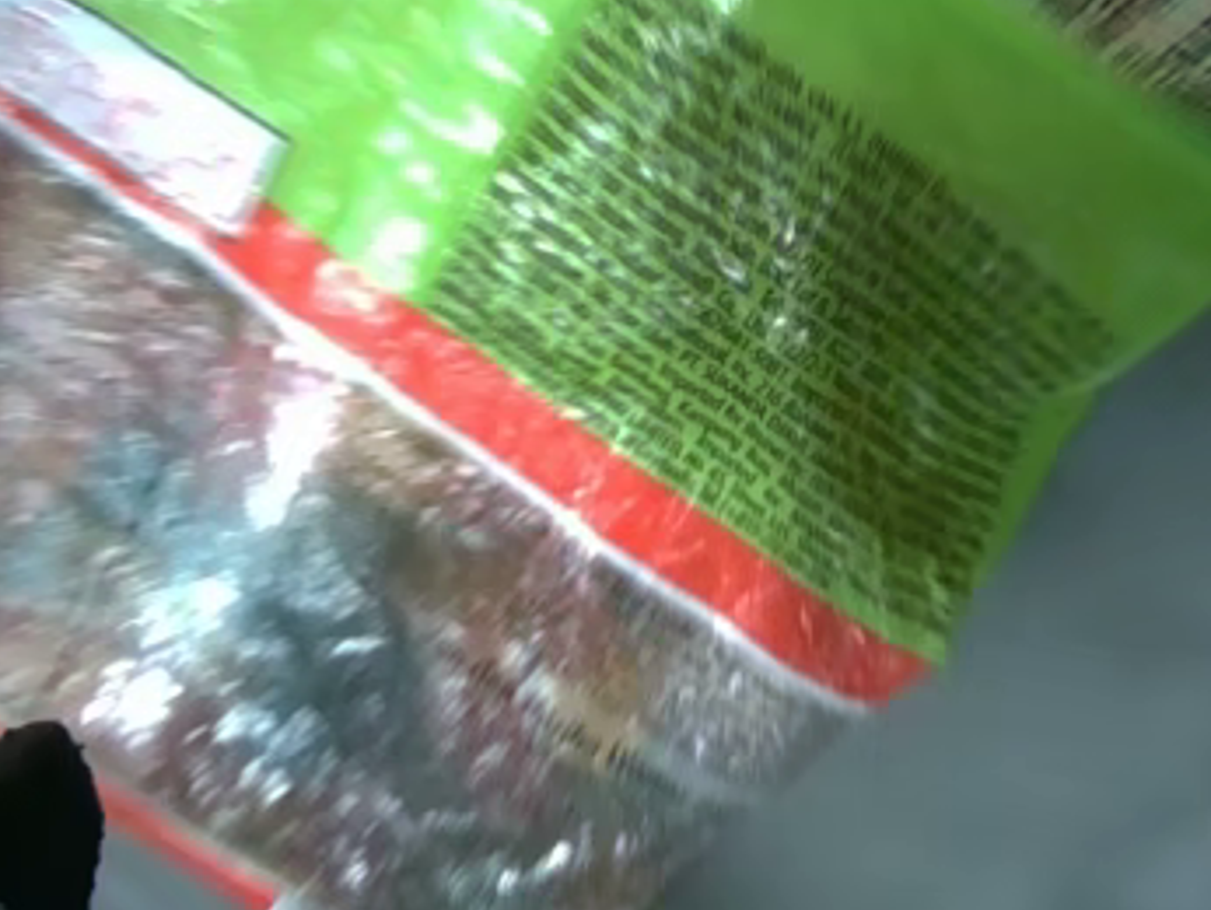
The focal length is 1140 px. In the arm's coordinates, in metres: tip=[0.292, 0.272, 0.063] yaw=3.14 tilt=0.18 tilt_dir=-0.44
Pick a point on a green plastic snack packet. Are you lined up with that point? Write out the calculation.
Green plastic snack packet: at (498, 180)
Going straight down, the gripper lands at: (696, 622)
Gap right in the picture ≈ -0.020 m
Gap up in the picture ≈ 0.044 m
Picture right, in the arm's axes = (cos(yaw), sin(yaw)) = (cos(3.14), sin(3.14)) = (-1.000, 0.002)
Picture up, in the arm's axes = (-sin(yaw), cos(yaw)) = (-0.002, -1.000)
Move = gap right × picture right + gap up × picture up = -0.020 × (-1.000, 0.002) + 0.044 × (-0.002, -1.000) = (0.020, -0.044) m
Target = tip + move = (0.292, 0.272) + (0.020, -0.044) = (0.312, 0.228) m
Distance to move = √(0.020² + (-0.044)²) = 0.048 m
Lined up (within 0.02 m)? 0.048 ≥ 0.02, so no
